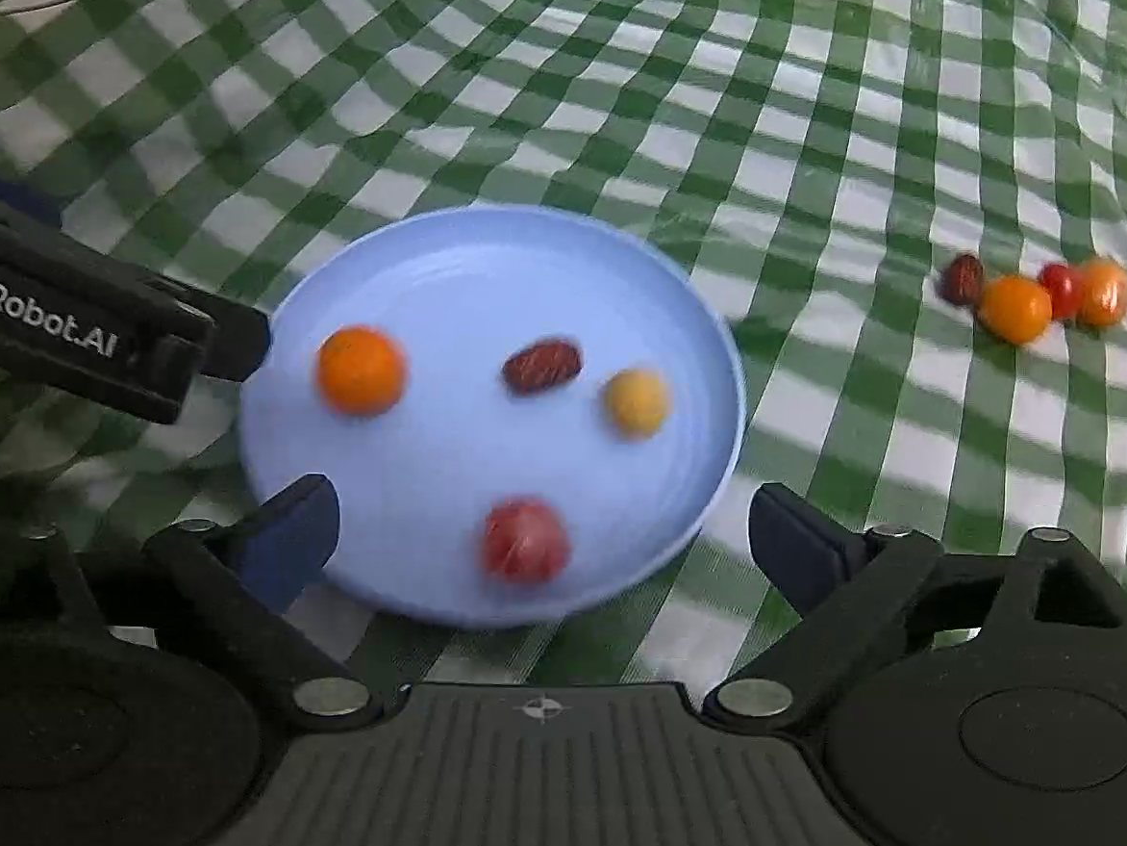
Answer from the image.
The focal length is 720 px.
Input: Is the red fruit near (527, 546)'s width under 1.2 centimeters?
Output: no
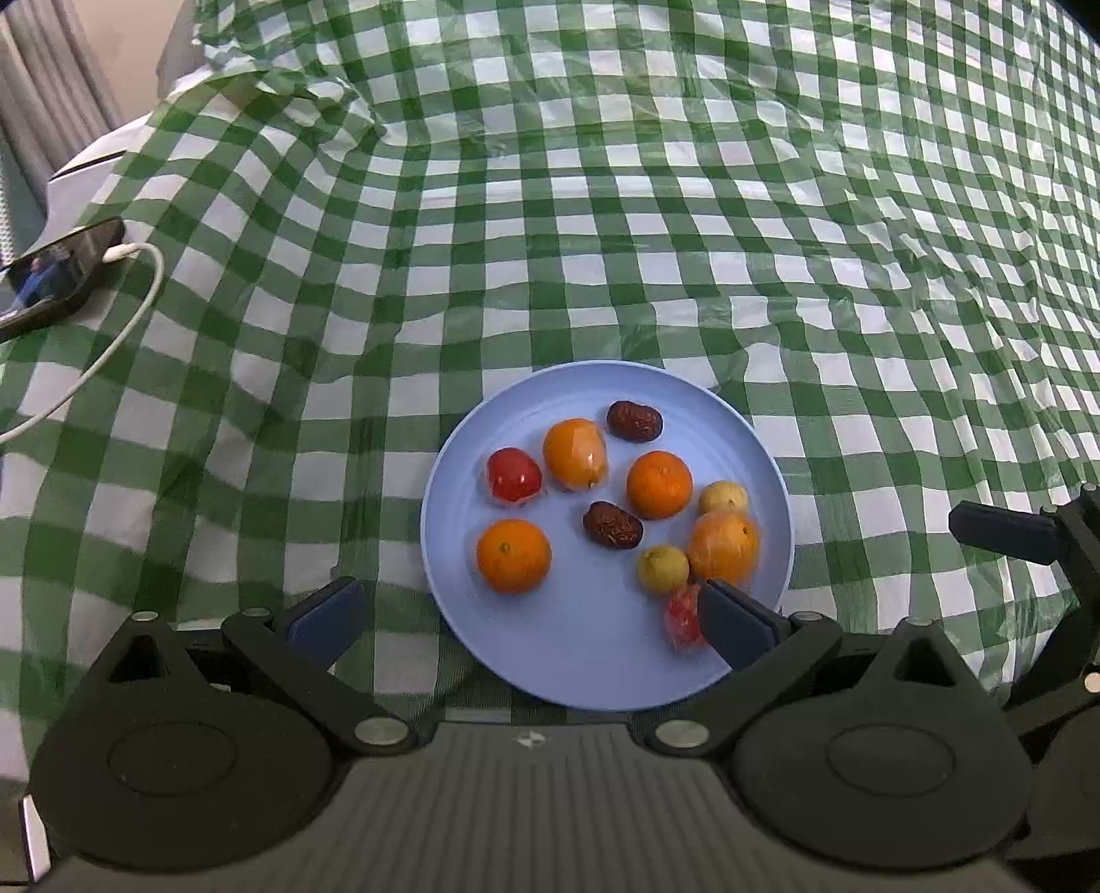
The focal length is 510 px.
Input: Is the red tomato near (513, 475)'s width under 6.9 centimeters?
Output: yes
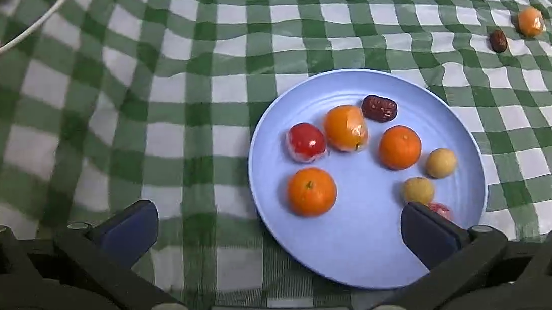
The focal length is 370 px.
Input: Is the orange fruit near (311, 189)'s width under 5 centimeters?
Output: yes
